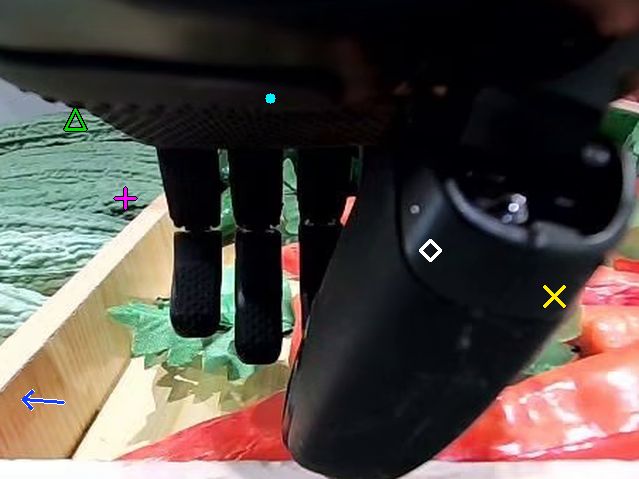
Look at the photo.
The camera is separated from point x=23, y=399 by 5.2 inches.
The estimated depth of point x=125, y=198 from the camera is 13.3 inches.
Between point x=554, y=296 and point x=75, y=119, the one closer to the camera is point x=554, y=296.
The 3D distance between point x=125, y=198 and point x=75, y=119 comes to 11.6 inches.
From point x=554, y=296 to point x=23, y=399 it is 6.2 inches.
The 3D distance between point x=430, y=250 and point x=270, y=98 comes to 1.1 inches.
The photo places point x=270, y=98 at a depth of 2.2 inches.
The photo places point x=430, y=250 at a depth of 1.8 inches.
